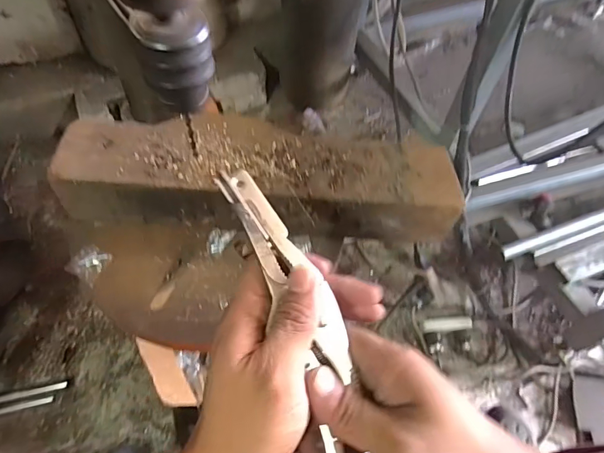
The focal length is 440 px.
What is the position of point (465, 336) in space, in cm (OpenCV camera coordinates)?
(36.8, 24.6, 98.8)

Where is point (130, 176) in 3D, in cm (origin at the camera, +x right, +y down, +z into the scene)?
(-17.0, -4.9, 43.4)

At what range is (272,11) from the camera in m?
1.326

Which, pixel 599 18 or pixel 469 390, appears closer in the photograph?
pixel 469 390

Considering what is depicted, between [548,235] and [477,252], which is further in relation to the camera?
[477,252]

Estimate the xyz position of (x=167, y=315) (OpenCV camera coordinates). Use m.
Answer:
(-0.137, 0.091, 0.448)

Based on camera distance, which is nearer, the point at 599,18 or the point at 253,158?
the point at 253,158

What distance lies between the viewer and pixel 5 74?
1169 mm

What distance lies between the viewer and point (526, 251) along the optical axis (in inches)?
37.39

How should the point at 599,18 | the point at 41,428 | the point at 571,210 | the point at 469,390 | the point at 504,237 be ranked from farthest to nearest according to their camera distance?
1. the point at 599,18
2. the point at 571,210
3. the point at 504,237
4. the point at 469,390
5. the point at 41,428

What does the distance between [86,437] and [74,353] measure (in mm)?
172

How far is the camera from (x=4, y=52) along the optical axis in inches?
45.74

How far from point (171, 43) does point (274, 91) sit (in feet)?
3.629

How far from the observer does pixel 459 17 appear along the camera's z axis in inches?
62.64

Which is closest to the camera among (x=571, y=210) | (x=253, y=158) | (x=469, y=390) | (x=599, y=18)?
(x=253, y=158)

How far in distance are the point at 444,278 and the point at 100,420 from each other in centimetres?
83.0

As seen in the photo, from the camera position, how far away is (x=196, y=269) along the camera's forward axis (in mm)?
478

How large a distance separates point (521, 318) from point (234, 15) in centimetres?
114.7

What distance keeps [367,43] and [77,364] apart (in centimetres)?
111.4

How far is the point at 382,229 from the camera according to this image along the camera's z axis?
0.476 metres

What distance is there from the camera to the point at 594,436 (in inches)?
35.40

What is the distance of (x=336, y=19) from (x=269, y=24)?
0.304 meters

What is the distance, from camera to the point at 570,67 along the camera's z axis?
5.352ft
